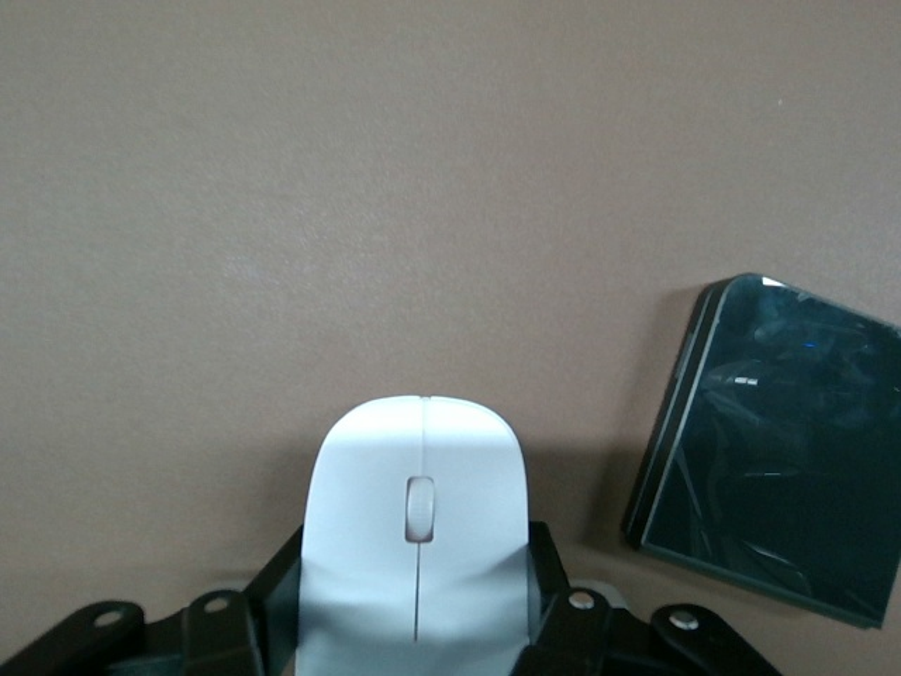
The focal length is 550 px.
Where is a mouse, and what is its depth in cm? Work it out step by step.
Location: (418, 544)
Edges: (303, 535), (527, 535)
Span in pixels = 527 - 303 = 224 px
Actual span: about 5.7 cm
Distance from the camera = focal length * actual span / span in pixels = 550 * 5.7 / 224 = 14.0 cm
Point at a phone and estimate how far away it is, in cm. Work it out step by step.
Location: (772, 523)
Edges: (747, 586), (842, 308)
Span in pixels = sqrt((842 - 747)^2 + (586 - 308)^2) = 294 px
Actual span: about 8.2 cm
Distance from the camera = focal length * actual span / span in pixels = 550 * 8.2 / 294 = 15.3 cm
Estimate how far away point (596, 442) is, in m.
0.161
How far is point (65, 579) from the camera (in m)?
0.150
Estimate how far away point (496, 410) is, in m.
0.160
